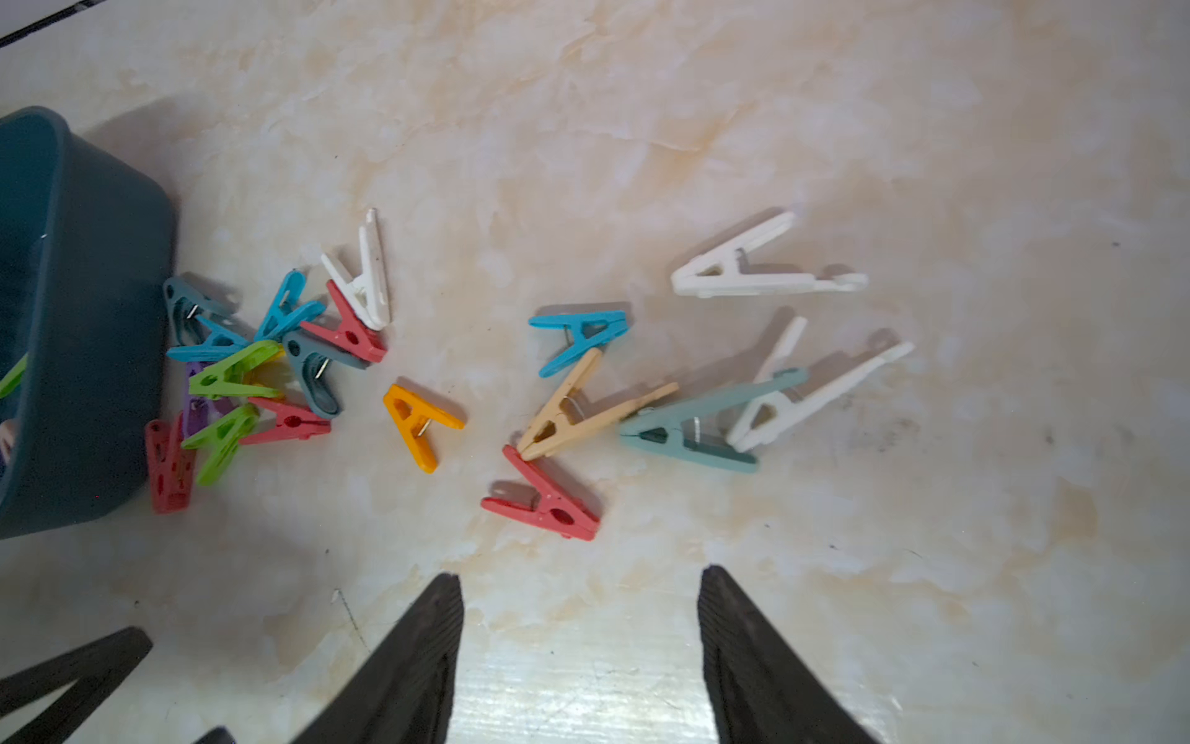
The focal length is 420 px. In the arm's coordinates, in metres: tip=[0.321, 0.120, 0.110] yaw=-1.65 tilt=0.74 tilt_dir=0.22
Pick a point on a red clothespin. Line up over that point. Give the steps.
Red clothespin: pixel (559, 513)
Spot straight below the gripper: (644, 537)
Offset right in the picture: about -0.039 m
Offset up in the picture: about 0.009 m
Picture right, in the arm's axes = (cos(yaw), sin(yaw)) = (cos(-1.65), sin(-1.65)) = (-0.079, -0.997)
Picture up, in the arm's axes = (-sin(yaw), cos(yaw)) = (0.997, -0.079)
Move = offset right * picture right + offset up * picture up = -0.039 * (-0.079, -0.997) + 0.009 * (0.997, -0.079) = (0.012, 0.038) m
Target = tip + move = (0.321, 0.120) + (0.012, 0.038) = (0.333, 0.158) m
Length of the move = sqrt(0.012^2 + 0.038^2) = 0.040 m
Lined up already (within 0.02 m)? 0.040 >= 0.02, so no
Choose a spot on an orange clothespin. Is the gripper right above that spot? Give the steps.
Orange clothespin: pixel (411, 411)
Spot straight below the gripper: (644, 537)
Offset right in the picture: about -0.127 m
Offset up in the picture: about 0.057 m
Picture right, in the arm's axes = (cos(yaw), sin(yaw)) = (cos(-1.65), sin(-1.65)) = (-0.079, -0.997)
Picture up, in the arm's axes = (-sin(yaw), cos(yaw)) = (0.997, -0.079)
Move = offset right * picture right + offset up * picture up = -0.127 * (-0.079, -0.997) + 0.057 * (0.997, -0.079) = (0.067, 0.122) m
Target = tip + move = (0.321, 0.120) + (0.067, 0.122) = (0.388, 0.242) m
Length of the move = sqrt(0.067^2 + 0.122^2) = 0.139 m
Lined up (within 0.02 m)? 0.139 >= 0.02, so no
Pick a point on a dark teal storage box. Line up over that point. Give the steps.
Dark teal storage box: pixel (88, 460)
Spot straight below the gripper: (644, 537)
Offset right in the picture: about -0.302 m
Offset up in the picture: about 0.030 m
Picture right, in the arm's axes = (cos(yaw), sin(yaw)) = (cos(-1.65), sin(-1.65)) = (-0.079, -0.997)
Picture up, in the arm's axes = (-sin(yaw), cos(yaw)) = (0.997, -0.079)
Move = offset right * picture right + offset up * picture up = -0.302 * (-0.079, -0.997) + 0.030 * (0.997, -0.079) = (0.054, 0.299) m
Target = tip + move = (0.321, 0.120) + (0.054, 0.299) = (0.375, 0.419) m
Length of the move = sqrt(0.054^2 + 0.299^2) = 0.304 m
Lined up already (within 0.02 m)? 0.304 >= 0.02, so no
